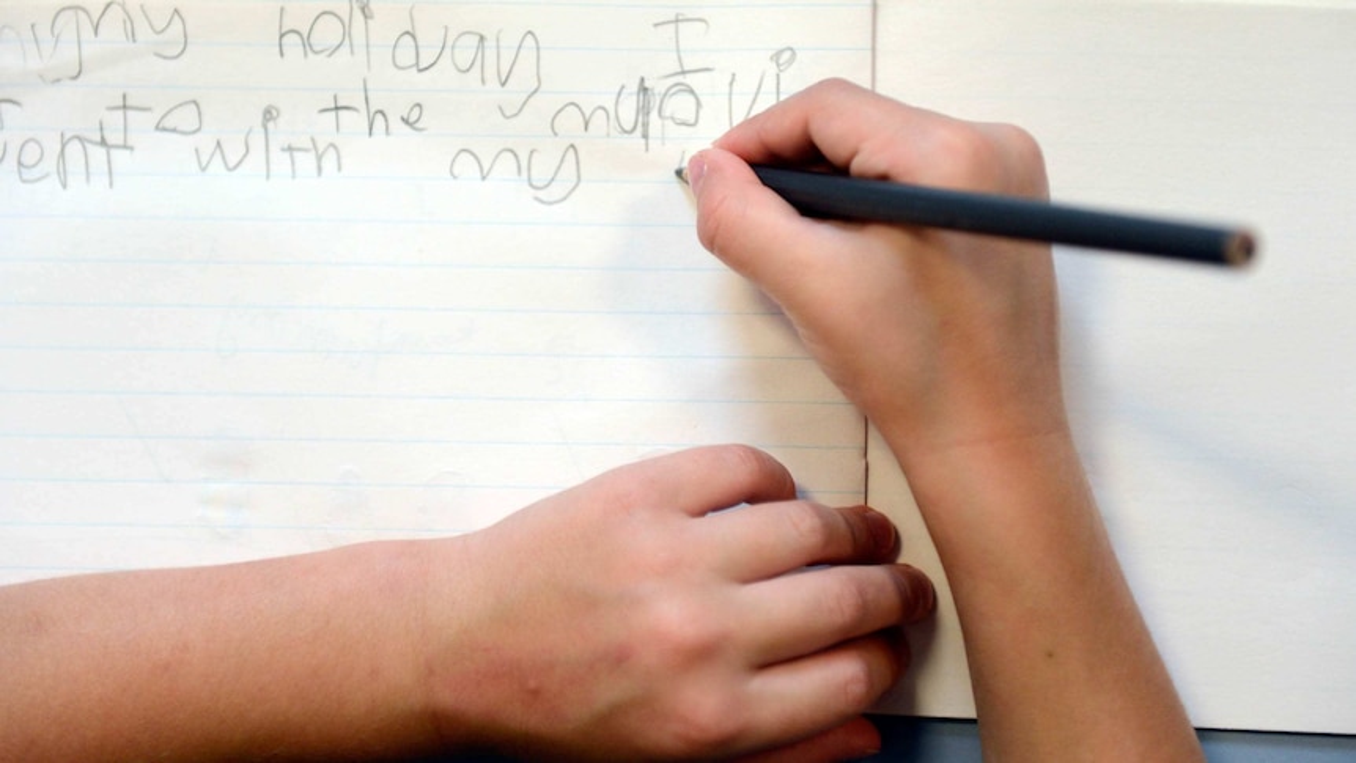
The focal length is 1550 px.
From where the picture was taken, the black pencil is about 39 centimeters away.
